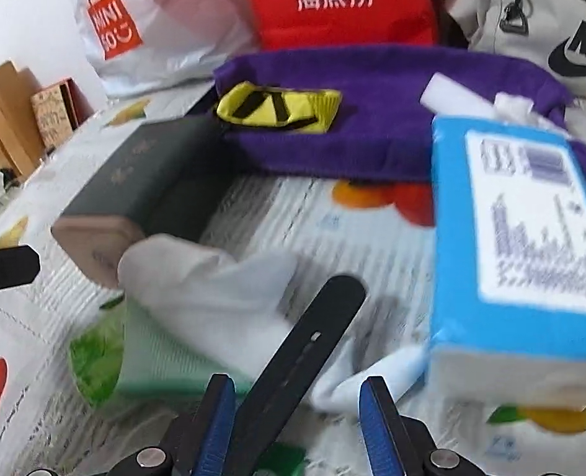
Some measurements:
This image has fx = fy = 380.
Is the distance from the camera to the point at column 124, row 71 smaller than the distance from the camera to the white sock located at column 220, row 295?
no
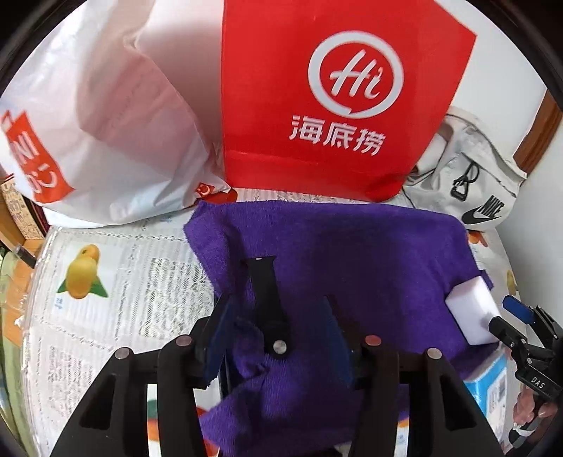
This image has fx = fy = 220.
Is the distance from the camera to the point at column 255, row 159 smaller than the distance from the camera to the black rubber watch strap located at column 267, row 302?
no
